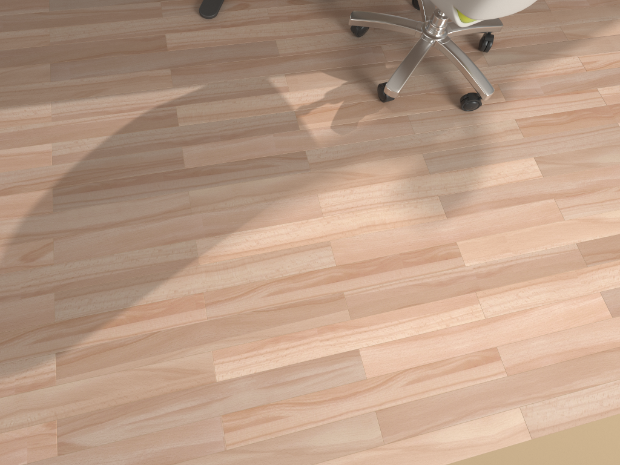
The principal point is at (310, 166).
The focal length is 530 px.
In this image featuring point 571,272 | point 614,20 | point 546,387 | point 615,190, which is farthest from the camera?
point 614,20

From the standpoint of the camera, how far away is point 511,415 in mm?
1520

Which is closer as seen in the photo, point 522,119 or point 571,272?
point 571,272

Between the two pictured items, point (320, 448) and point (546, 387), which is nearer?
point (320, 448)

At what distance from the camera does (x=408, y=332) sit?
1602 millimetres

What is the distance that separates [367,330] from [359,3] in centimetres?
135

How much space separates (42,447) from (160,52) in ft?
4.33

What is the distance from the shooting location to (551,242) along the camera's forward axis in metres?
1.80

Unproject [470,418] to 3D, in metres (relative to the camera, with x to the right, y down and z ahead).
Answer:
(0.45, 0.71, 1.50)

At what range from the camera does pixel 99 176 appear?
5.68ft

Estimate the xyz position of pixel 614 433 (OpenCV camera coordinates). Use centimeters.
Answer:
(87, 77, 153)

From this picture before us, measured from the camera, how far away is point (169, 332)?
5.00 feet

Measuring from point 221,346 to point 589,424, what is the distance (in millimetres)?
1081

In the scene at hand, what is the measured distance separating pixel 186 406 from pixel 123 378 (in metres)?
0.19

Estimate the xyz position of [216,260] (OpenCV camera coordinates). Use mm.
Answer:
(-288, 290, 1641)

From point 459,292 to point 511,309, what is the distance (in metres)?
0.17

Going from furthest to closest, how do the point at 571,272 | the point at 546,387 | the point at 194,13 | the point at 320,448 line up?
the point at 194,13
the point at 571,272
the point at 546,387
the point at 320,448

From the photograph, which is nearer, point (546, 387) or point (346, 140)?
point (546, 387)

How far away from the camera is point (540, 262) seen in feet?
5.78

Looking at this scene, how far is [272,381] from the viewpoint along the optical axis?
149 centimetres

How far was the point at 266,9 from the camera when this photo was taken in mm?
2172

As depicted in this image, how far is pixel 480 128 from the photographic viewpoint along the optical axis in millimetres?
2002

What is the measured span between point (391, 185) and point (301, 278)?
460 mm
